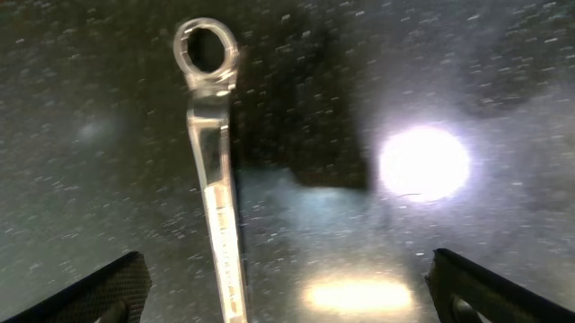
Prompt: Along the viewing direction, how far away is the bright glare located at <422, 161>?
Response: 12.4 centimetres.

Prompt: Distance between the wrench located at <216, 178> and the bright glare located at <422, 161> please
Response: 9.0 centimetres.

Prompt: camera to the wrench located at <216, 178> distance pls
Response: 12.9 centimetres.

